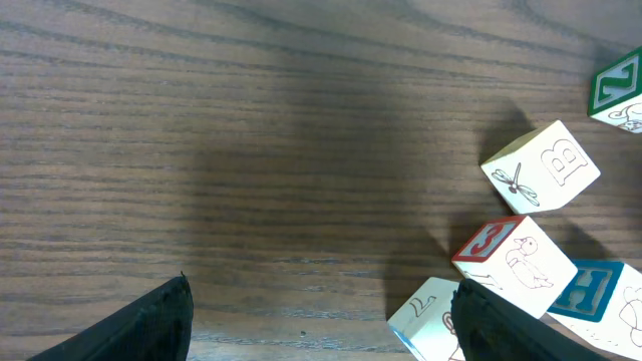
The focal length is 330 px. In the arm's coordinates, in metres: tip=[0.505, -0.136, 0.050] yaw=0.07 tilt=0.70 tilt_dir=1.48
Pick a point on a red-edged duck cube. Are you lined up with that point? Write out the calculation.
Red-edged duck cube: at (511, 263)
Going straight down, the gripper lands at: (304, 282)
Offset right in the image ≈ 0.083 m
Offset up in the image ≈ 0.009 m
Image right, in the arm's axes = (cos(yaw), sin(yaw)) = (cos(0.07), sin(0.07)) = (0.998, 0.070)
Image up, in the arm's axes = (-sin(yaw), cos(yaw)) = (-0.070, 0.998)
Move = offset right · image right + offset up · image up = 0.083 · (0.998, 0.070) + 0.009 · (-0.070, 0.998) = (0.082, 0.015) m
Goal = tip + move = (0.505, -0.136) + (0.082, 0.015) = (0.587, -0.121) m
Length of the move = √(0.082² + 0.015²) = 0.083 m
Lined up (within 0.02 m)? 0.083 ≥ 0.02, so no
